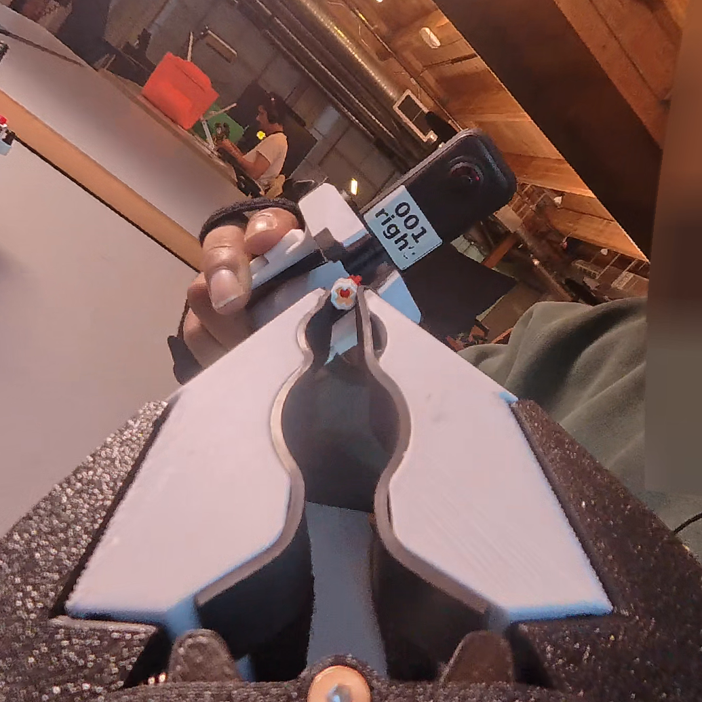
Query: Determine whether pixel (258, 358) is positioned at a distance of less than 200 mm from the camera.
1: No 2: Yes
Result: 2
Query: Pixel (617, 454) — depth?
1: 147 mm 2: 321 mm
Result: 2
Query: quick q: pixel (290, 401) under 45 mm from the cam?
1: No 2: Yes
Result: 1
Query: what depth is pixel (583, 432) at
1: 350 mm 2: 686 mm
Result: 1
